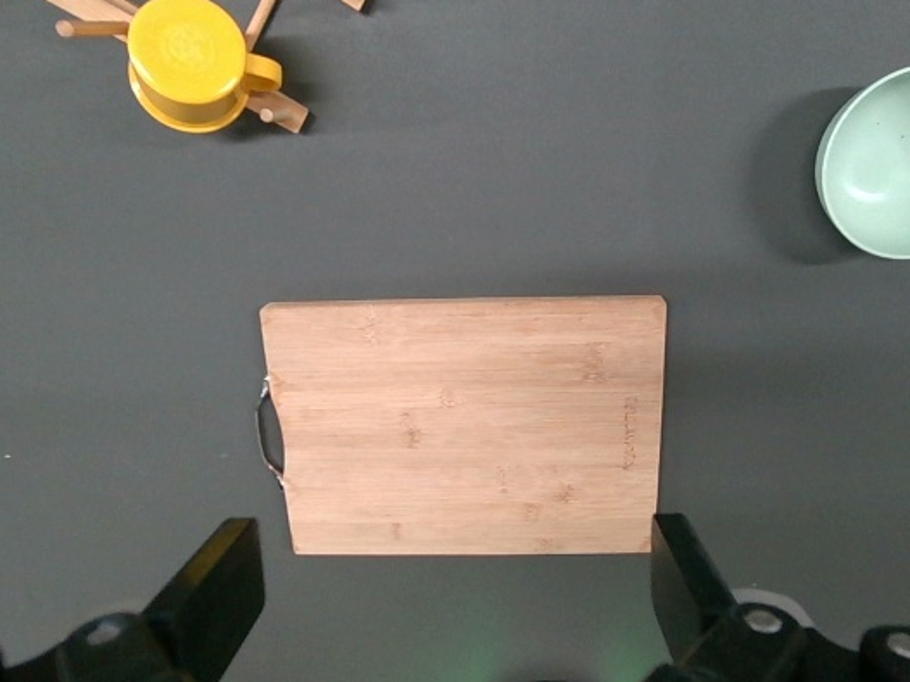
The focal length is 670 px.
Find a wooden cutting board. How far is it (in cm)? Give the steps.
Location: (470, 427)
Edge pixels: (282, 429), (660, 424)
Apparent size = √((660 − 282)² + (429 − 424)²) = 378 px
True size ≈ 32.5 cm
Depth = focal length × true size / apparent size = 670 × 32.5 / 378 = 57.6 cm
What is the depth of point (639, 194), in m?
0.526
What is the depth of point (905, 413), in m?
0.574
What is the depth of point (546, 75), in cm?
50.2
